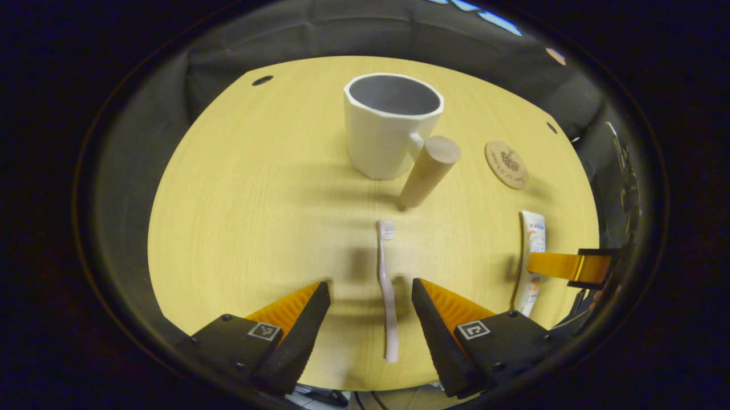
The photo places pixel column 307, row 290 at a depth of 12.5 centimeters.
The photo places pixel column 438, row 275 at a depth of 16.7 centimeters.
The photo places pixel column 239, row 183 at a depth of 19.7 centimeters.
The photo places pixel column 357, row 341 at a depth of 13.4 centimeters.
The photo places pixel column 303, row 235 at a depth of 17.6 centimeters.
